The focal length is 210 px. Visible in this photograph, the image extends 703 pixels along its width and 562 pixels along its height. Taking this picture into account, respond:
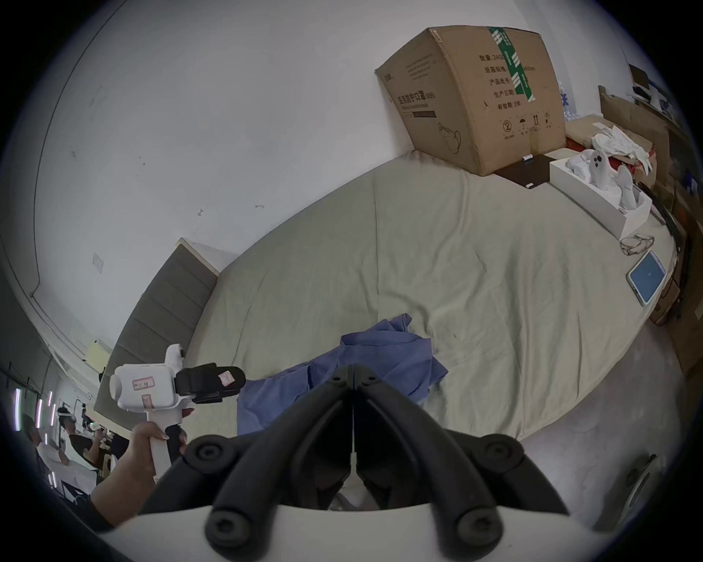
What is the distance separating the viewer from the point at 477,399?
0.735 feet

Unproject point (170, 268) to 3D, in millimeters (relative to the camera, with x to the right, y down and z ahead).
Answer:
(-1063, -76, 914)

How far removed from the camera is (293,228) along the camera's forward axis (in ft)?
3.212

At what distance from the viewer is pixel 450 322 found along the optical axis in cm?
32.1

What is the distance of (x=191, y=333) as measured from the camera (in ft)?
2.947

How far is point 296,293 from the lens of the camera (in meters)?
0.595

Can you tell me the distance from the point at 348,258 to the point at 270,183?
30.63 inches

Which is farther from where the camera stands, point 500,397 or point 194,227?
point 194,227

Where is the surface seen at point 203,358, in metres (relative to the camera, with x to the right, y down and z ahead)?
(-0.598, 0.311, 0.666)

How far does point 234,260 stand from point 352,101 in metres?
1.208

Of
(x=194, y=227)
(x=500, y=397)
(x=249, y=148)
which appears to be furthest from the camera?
(x=194, y=227)

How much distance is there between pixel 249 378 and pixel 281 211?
95.0cm

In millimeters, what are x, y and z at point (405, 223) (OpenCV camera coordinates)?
(151, -162, 555)

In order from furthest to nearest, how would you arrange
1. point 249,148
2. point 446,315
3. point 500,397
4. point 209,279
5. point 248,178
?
point 209,279 > point 248,178 > point 249,148 > point 446,315 > point 500,397

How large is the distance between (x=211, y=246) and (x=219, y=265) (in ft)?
0.532

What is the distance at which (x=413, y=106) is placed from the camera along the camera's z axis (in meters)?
0.658

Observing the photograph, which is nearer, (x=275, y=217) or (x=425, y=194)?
(x=425, y=194)

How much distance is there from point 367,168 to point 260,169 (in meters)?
0.586

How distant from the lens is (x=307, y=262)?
0.682m

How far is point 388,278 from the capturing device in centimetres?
45.4

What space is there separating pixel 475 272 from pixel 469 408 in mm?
244

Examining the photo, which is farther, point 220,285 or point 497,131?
point 220,285

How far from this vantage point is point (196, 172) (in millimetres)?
863
